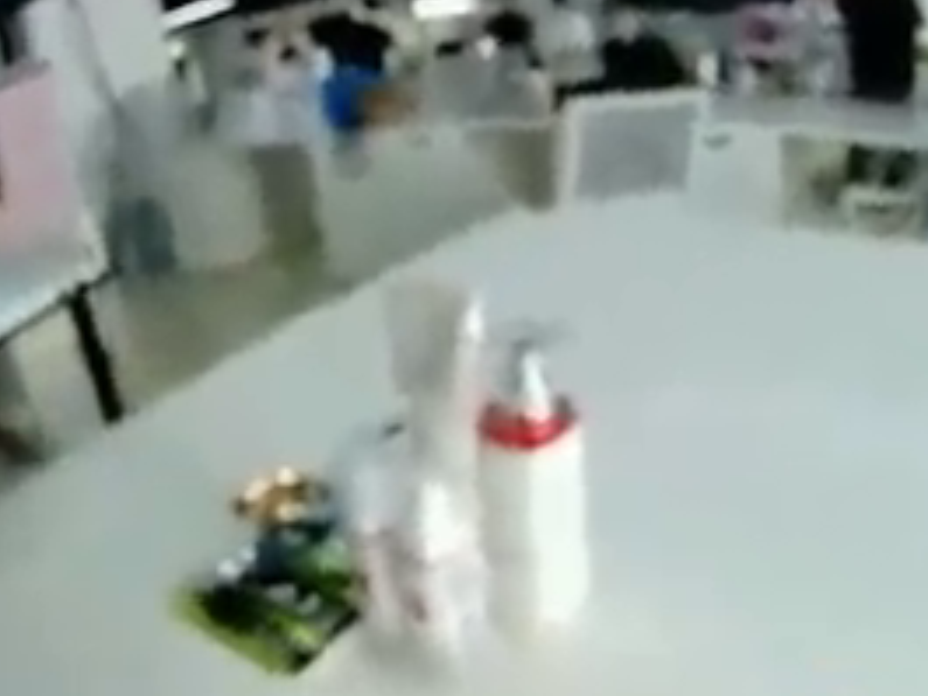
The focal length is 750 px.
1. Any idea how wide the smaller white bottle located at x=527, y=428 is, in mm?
roughly 50 mm
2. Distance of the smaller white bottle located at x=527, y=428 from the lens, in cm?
roughly 32.3 cm
